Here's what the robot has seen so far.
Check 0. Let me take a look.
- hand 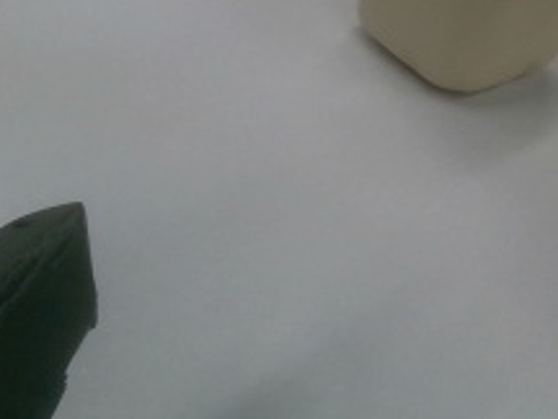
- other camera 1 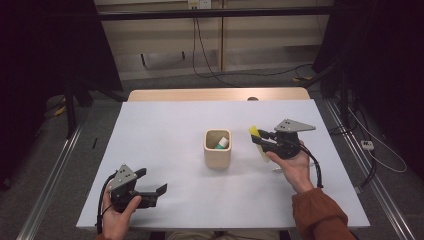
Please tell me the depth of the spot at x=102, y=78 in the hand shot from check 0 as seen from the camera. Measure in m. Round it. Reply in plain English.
Somewhere near 0.23 m.

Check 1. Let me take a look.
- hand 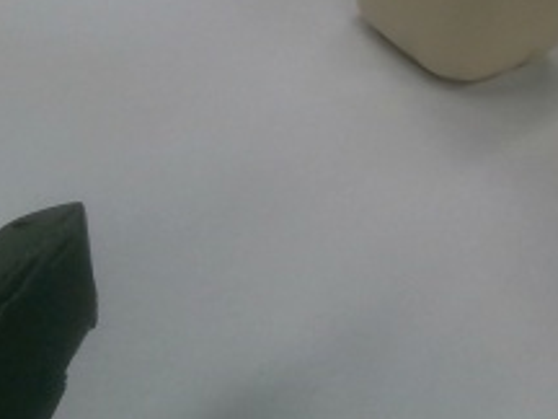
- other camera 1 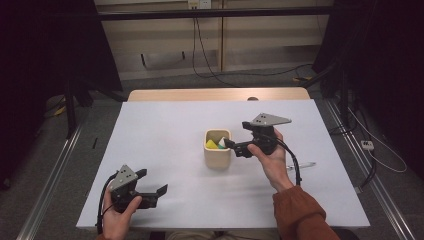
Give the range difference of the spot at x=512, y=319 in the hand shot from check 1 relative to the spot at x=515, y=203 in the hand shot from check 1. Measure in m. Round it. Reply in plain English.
Depth difference is -0.03 m.

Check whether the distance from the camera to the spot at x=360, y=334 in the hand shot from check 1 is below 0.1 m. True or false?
false

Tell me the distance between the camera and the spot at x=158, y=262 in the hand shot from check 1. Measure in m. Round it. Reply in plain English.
It's about 0.17 m away.

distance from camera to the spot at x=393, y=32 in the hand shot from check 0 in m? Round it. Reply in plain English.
Roughly 0.25 m.

